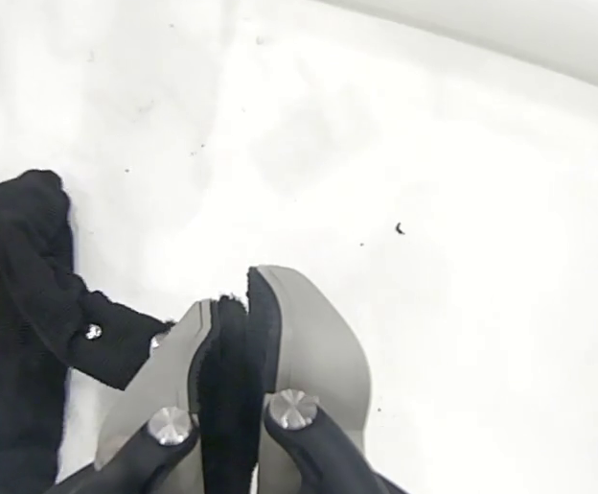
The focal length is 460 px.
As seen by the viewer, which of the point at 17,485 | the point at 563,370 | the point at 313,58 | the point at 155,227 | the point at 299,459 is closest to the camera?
the point at 299,459

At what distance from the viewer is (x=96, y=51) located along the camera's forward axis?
24.4 centimetres

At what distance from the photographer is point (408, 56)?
292 mm

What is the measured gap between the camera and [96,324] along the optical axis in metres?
0.180

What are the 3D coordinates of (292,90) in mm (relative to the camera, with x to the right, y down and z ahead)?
(-7, -85, 265)

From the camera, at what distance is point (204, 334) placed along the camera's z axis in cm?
10.4

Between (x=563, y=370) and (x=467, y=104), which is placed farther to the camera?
(x=467, y=104)

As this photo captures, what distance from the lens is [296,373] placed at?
88mm

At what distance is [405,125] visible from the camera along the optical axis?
0.902ft

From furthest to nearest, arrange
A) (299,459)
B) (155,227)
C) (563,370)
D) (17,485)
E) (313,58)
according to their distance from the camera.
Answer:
(313,58) → (563,370) → (155,227) → (17,485) → (299,459)

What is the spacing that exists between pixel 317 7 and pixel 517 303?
8.05 inches

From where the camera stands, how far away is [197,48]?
0.849 ft

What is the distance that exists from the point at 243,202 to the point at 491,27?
0.185m

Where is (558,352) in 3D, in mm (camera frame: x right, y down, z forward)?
(136, 57, 253)

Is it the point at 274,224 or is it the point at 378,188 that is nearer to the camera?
the point at 274,224

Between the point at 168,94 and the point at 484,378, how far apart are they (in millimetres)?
221

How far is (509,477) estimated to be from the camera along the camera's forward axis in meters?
0.224

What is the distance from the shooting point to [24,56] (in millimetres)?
233

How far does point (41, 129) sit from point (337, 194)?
0.506 feet

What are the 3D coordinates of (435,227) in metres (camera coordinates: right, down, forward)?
(0.070, -0.009, 0.258)

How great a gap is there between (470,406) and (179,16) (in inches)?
10.24

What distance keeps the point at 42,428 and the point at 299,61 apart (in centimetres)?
23.0

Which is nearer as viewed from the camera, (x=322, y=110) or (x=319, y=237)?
(x=319, y=237)
